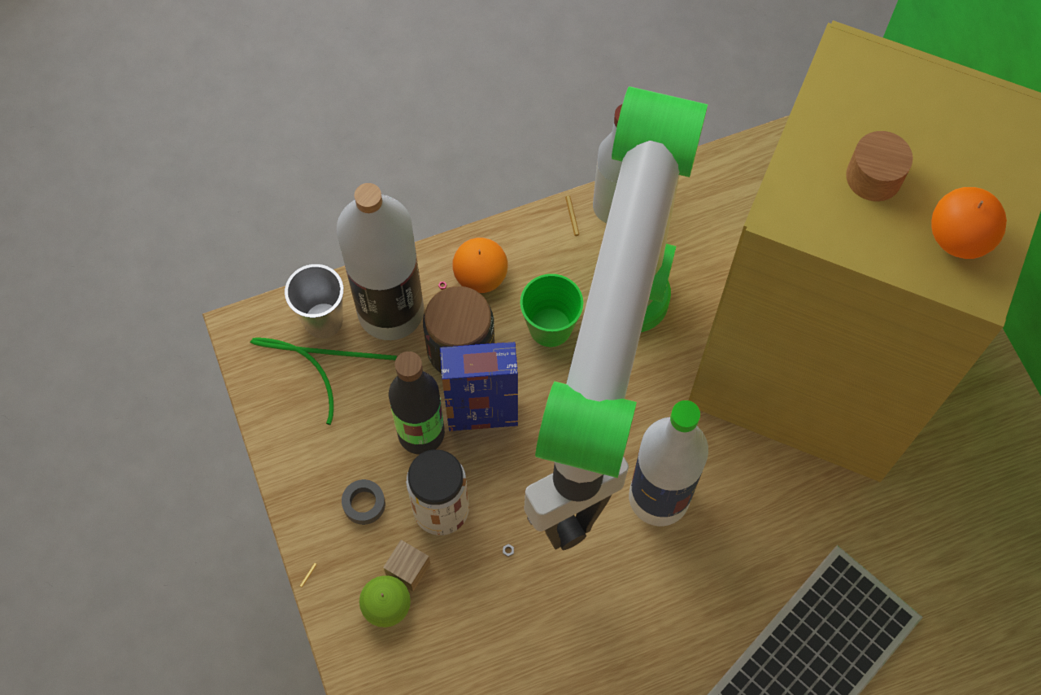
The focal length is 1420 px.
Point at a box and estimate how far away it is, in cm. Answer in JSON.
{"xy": [480, 386], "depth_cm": 166.5}
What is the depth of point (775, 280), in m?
1.43
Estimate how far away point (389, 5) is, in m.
2.99
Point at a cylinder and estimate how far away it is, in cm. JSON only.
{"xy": [570, 532], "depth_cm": 158.8}
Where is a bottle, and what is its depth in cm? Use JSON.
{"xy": [668, 466], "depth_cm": 156.9}
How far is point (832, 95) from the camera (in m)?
1.43
